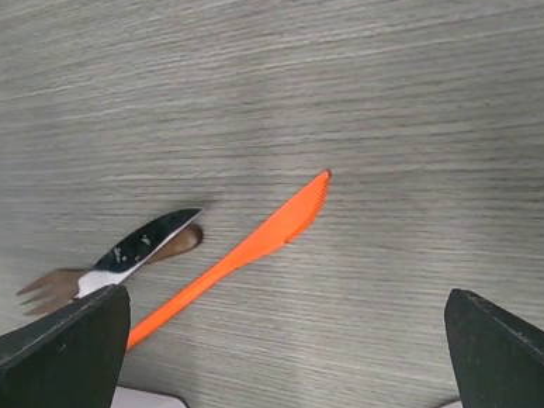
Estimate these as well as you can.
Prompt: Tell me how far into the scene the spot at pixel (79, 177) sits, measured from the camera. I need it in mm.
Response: 321

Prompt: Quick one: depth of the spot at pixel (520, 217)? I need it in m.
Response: 0.19

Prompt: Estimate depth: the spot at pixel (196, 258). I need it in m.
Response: 0.28

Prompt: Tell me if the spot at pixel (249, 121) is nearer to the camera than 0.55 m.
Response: Yep

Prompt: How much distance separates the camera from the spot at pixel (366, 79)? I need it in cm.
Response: 21

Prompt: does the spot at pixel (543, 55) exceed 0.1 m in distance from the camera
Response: Yep

